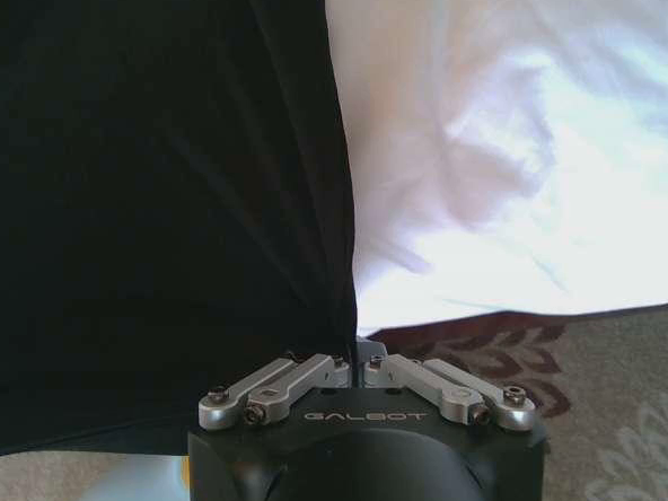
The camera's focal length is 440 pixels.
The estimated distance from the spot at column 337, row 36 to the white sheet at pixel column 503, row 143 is 11.7 cm.
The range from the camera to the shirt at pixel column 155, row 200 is 26.1 cm.
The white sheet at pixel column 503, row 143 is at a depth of 25.5 cm.
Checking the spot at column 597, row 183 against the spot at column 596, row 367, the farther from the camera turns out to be the spot at column 596, row 367.
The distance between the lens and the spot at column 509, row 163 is 25.5 cm.
